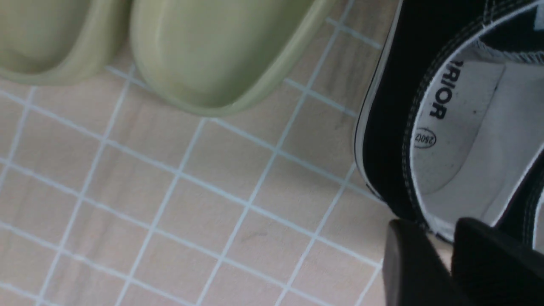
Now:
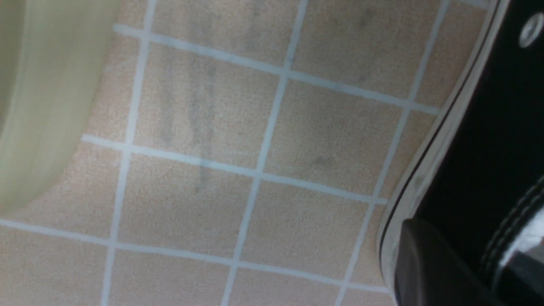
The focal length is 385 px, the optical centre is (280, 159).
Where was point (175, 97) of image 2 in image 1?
[342, 66]
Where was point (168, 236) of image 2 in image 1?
[310, 154]
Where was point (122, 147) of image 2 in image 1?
[302, 90]
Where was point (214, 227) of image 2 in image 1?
[340, 155]
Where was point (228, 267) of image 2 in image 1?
[340, 184]
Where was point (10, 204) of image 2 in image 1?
[251, 103]
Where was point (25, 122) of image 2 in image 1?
[287, 56]
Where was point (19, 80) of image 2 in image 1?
[297, 33]
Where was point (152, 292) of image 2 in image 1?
[288, 189]
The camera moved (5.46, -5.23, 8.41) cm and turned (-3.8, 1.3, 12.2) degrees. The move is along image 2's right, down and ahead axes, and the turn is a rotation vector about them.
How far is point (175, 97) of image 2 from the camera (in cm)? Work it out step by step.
Same point in image 1: (342, 66)
Lens distortion: small
Corrected for the turn = (342, 66) rotated by (3.8, -1.3, -12.2) degrees = (310, 29)
Shift in x = 310 - 175 = 135 px
Pixels from centre = 310 - 280 = 30 px
Depth = (focal length * move right - pixels from centre * move ahead) / shift = (385 * 5.46 - 30 * 8.41) / 135 = (2102.1 - 252.3) / 135 = 1849.8 / 135 = 13.7 cm
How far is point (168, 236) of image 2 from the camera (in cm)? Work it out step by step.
Same point in image 1: (310, 154)
Lens distortion: small
Corrected for the turn = (310, 154) rotated by (3.8, -1.3, -12.2) degrees = (297, 123)
Shift in x = 297 - 168 = 129 px
Pixels from centre = 297 - 280 = 17 px
Depth = (focal length * move right - pixels from centre * move ahead) / shift = (385 * 5.46 - 17 * 8.41) / 129 = (2102.1 - 142.97) / 129 = 1959.13 / 129 = 15.2 cm
